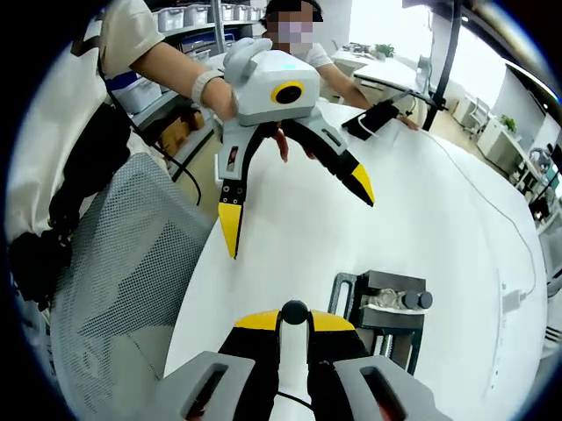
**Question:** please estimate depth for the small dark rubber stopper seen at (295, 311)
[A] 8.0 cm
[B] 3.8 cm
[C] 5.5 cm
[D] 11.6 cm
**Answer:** [D] 11.6 cm

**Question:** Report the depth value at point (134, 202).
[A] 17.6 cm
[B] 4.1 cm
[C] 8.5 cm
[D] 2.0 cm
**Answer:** [A] 17.6 cm

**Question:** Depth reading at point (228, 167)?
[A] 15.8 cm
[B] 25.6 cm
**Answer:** [A] 15.8 cm

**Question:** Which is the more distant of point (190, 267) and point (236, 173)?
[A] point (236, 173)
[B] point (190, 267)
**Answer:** [B] point (190, 267)

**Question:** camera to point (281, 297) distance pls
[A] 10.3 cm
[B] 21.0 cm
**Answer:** [B] 21.0 cm

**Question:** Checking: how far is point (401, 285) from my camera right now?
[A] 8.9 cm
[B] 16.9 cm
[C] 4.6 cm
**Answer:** [B] 16.9 cm

